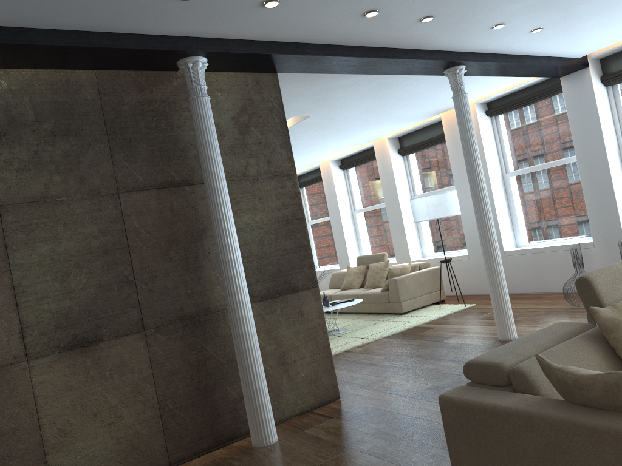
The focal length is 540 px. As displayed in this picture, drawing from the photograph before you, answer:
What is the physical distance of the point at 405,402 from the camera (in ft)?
14.0

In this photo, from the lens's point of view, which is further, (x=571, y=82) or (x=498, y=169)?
(x=498, y=169)

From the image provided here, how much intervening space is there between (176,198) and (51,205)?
0.86 metres

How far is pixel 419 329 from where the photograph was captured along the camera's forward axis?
7.01m

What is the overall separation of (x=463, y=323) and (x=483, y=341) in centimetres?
112

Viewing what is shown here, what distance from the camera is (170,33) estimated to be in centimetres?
372

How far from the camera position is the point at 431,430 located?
11.9 ft

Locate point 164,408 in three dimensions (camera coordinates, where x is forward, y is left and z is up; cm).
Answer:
(386, 105, -125)

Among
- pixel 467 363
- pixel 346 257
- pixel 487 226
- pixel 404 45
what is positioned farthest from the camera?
pixel 346 257

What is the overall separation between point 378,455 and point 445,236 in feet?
22.0

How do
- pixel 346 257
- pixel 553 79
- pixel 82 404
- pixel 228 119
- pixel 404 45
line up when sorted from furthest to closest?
1. pixel 346 257
2. pixel 553 79
3. pixel 404 45
4. pixel 228 119
5. pixel 82 404

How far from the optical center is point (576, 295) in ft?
22.0

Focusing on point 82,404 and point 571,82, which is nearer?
point 82,404

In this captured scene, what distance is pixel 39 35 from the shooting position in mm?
3287

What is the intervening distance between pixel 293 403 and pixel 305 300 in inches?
33.3

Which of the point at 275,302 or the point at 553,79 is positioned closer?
the point at 275,302

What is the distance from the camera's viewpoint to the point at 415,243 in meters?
10.1

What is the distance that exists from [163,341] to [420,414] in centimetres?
195

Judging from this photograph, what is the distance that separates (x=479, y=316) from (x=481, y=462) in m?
4.96

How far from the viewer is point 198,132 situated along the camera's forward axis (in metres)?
3.98

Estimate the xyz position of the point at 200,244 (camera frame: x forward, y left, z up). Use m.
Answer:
(4.15, 0.85, -0.09)

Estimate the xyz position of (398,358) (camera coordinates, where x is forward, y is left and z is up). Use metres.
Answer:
(5.71, -0.93, -1.33)

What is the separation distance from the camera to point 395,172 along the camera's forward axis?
394 inches
